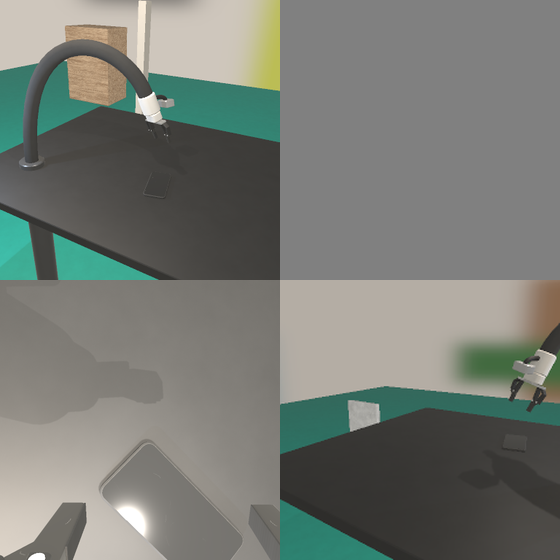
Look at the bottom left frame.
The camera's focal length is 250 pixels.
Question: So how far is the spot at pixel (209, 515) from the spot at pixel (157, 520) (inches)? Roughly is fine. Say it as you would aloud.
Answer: two inches

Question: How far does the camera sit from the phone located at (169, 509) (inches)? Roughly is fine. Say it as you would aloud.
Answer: nine inches

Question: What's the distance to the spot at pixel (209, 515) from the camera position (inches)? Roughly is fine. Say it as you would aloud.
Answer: ten inches

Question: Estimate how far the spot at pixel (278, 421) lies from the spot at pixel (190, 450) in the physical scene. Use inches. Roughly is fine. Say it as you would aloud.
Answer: four inches

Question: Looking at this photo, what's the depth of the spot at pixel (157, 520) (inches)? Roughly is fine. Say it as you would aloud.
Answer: nine inches

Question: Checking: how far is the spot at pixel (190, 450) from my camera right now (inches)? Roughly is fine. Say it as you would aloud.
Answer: ten inches

